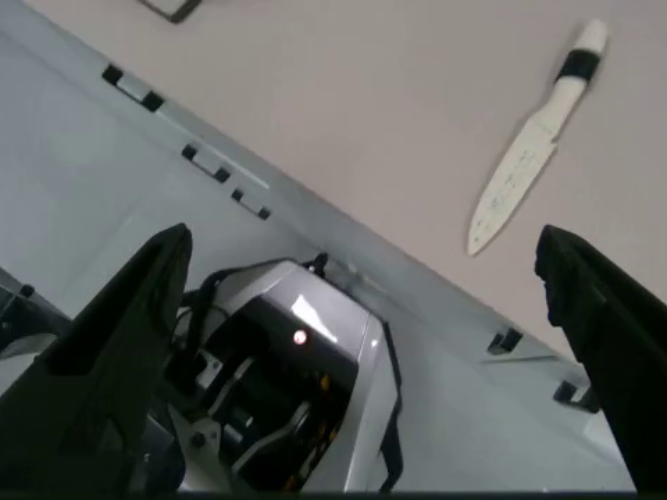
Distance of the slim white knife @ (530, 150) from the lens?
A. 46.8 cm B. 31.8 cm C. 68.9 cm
B
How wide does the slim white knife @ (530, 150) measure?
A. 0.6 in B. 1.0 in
B
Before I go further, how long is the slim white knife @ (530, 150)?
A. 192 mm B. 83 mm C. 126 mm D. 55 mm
A
